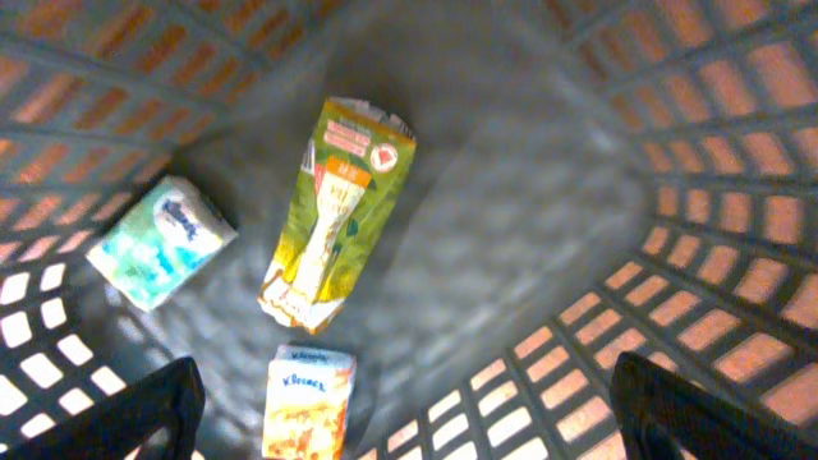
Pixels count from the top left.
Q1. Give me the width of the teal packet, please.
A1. 5.2 centimeters

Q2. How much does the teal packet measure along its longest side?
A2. 7.7 centimeters

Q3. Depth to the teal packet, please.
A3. 24.6 centimeters

